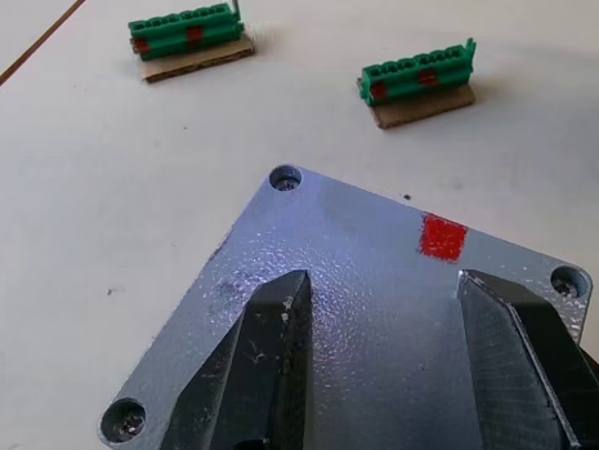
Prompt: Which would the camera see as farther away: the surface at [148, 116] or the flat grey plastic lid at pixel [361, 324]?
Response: the surface at [148, 116]

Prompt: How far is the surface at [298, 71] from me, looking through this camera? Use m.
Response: around 0.225m

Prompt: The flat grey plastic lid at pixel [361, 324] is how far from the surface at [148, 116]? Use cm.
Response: around 14.9cm

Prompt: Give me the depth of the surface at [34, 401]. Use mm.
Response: around 148mm

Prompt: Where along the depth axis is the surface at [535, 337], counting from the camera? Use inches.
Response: around 2.7in

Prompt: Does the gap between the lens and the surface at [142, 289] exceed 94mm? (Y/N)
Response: Y

